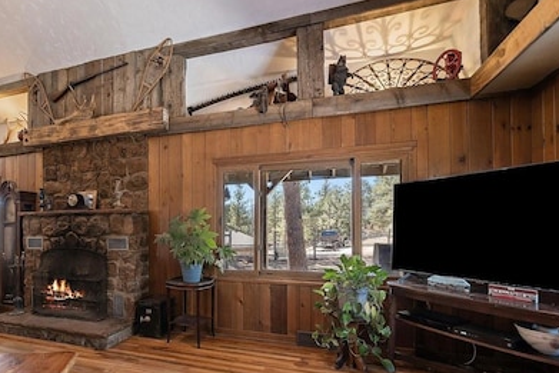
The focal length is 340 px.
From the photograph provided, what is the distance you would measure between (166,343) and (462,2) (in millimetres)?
4562

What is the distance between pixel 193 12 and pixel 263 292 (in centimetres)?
299

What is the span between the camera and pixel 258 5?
11.7 feet

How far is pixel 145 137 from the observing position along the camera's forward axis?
401cm

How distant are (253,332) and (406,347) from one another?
1461 millimetres

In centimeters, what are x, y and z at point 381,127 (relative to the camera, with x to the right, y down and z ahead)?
(90, -52, 353)

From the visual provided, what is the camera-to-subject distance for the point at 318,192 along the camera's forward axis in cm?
368

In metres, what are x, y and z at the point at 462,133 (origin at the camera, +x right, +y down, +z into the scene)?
(1.56, -0.43, 3.42)

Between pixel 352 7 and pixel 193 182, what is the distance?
91.8 inches

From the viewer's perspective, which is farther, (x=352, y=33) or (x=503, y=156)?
(x=352, y=33)

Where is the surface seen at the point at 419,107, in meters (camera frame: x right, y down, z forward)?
(1.22, -0.68, 3.49)

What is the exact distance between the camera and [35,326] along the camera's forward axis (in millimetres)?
3190

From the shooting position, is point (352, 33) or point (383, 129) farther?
point (352, 33)

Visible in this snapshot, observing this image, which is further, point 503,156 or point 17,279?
point 17,279

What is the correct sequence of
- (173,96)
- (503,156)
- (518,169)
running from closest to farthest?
(518,169)
(503,156)
(173,96)

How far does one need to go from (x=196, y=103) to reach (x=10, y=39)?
2.39 m

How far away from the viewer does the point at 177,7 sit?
355cm

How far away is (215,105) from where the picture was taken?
5.01m

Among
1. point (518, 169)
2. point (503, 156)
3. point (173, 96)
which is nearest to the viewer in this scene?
point (518, 169)

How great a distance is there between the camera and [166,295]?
3746mm

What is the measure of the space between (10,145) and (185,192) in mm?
2978

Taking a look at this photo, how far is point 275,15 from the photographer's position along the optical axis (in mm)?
3673

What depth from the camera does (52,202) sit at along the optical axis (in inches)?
162
